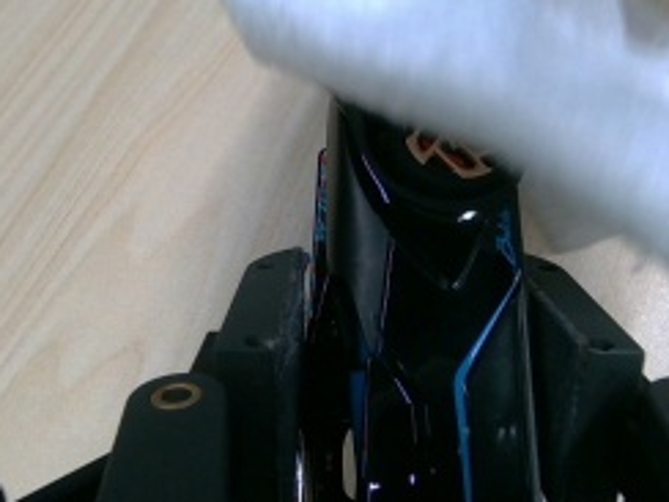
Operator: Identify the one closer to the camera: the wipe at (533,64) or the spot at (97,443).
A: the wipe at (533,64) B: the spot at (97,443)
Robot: A
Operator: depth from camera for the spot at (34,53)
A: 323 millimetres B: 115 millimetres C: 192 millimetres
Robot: C
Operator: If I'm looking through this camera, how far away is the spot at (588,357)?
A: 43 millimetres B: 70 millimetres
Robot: B
